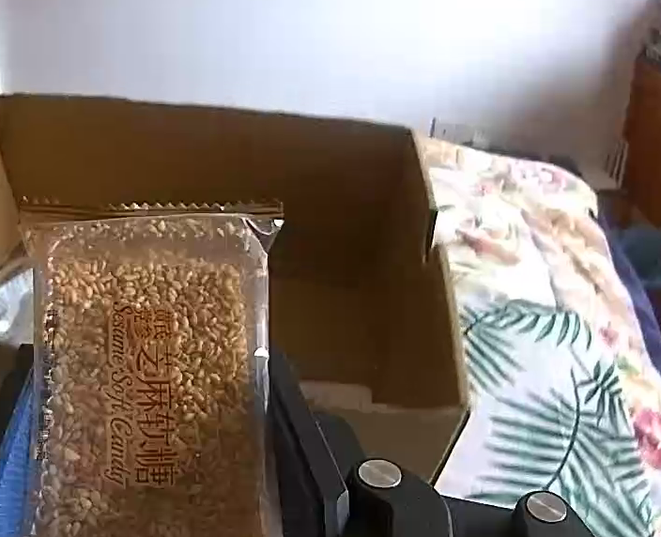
what depth is the spot at <318, 126> at
In cm, please. A rough figure will do. Format: JSON -> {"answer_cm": 35}
Depth-wise, which is further back, the spot at <49, 268> or the spot at <530, 23>? Format: JSON -> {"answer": "spot at <530, 23>"}
Measure the spot at <204, 535> to the spot at <530, 23>, straight line. In cm, please. A rough figure will do. Format: JSON -> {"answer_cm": 205}
ok so the spot at <300, 249> and the spot at <204, 535>, which one is further away from the camera in this shot
Format: JSON -> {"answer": "spot at <300, 249>"}
distance camera the spot at <308, 104>
In cm, please. A rough figure will do. Format: JSON -> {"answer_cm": 202}
What's the range from the camera to the spot at <246, 44> (cm)? A rough figure will do. Format: JSON -> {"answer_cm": 191}
Distance, the spot at <49, 268> to the spot at <246, 44> (cm)? A rough figure will do. Format: JSON -> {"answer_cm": 198}
